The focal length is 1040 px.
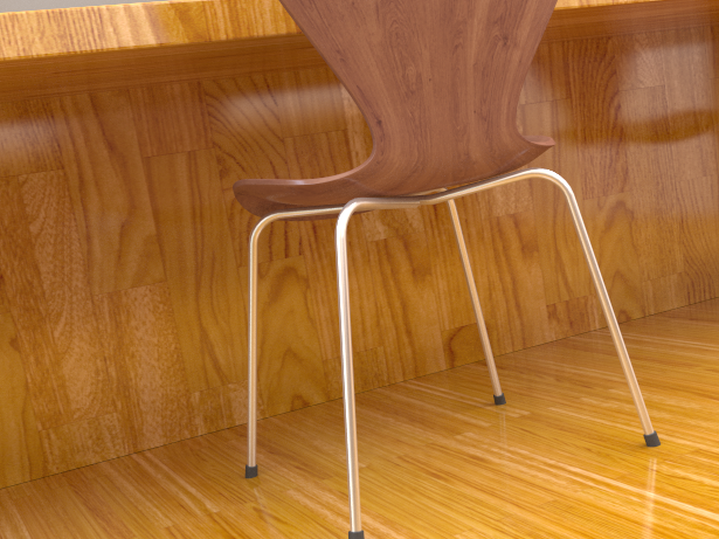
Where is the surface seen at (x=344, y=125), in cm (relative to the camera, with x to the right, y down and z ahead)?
(-2, -24, 179)

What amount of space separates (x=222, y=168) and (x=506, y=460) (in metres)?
0.71

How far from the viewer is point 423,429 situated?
59.3 inches

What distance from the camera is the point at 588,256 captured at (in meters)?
1.23

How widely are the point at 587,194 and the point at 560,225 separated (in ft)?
0.28

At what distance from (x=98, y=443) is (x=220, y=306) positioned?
287mm

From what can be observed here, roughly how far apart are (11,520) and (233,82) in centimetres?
75

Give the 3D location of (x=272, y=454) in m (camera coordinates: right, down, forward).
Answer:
(-0.13, 0.27, 1.52)

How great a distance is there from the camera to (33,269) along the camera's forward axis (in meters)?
1.60

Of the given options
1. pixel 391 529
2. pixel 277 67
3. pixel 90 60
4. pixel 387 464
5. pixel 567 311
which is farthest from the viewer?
pixel 567 311

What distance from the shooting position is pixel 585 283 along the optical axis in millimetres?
2009

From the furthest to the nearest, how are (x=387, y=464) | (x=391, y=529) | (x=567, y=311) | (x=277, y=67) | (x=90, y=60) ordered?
(x=567, y=311) → (x=277, y=67) → (x=387, y=464) → (x=90, y=60) → (x=391, y=529)

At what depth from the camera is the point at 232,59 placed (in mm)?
1440

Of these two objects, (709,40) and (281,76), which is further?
(709,40)

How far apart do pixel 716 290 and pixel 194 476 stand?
1.22 m

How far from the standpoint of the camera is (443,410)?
1596mm

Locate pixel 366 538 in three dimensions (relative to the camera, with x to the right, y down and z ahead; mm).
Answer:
(7, 291, 1108)

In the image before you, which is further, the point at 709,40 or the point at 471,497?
the point at 709,40

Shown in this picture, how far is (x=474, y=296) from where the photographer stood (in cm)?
153

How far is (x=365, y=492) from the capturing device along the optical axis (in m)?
1.26

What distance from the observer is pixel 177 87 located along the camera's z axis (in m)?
1.68

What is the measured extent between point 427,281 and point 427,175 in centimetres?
71
